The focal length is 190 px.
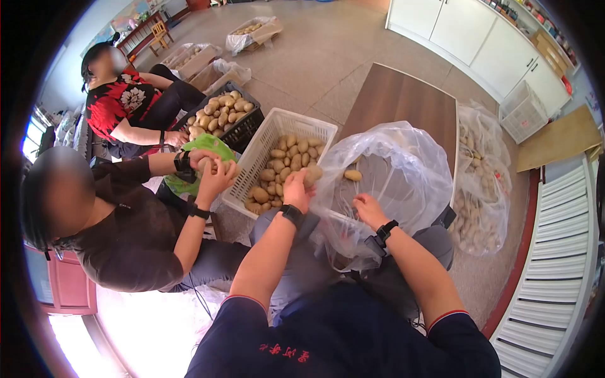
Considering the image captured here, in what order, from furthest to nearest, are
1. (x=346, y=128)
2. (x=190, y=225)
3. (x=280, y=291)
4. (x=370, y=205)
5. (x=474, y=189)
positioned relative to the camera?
(x=474, y=189), (x=346, y=128), (x=370, y=205), (x=280, y=291), (x=190, y=225)

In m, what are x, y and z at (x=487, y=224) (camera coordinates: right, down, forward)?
(1.010, 0.159, 0.804)

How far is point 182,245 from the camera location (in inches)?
15.65

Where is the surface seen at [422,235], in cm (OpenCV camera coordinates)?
(32.4, 11.4, 52.6)

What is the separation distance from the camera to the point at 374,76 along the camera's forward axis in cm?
83.4

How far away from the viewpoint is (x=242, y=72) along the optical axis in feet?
3.495

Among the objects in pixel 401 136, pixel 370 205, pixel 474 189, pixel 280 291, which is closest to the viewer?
pixel 280 291

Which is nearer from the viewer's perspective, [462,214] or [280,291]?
[280,291]

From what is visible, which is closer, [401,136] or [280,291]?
[280,291]

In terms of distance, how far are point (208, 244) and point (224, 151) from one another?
1.373ft

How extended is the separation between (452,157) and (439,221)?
32.6cm

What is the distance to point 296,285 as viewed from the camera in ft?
1.586

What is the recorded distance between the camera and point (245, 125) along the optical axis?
2.681ft

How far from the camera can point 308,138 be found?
881 millimetres

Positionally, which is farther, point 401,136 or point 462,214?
point 462,214

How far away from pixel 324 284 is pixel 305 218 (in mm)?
183

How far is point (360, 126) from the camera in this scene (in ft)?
2.447

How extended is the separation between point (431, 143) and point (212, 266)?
785mm

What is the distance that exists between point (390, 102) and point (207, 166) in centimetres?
81.7

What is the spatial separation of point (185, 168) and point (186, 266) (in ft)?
1.036

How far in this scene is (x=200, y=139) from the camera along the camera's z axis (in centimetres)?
62.9

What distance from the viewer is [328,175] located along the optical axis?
0.642 meters

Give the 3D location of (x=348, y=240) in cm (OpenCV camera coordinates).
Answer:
(10.9, 14.7, 65.3)
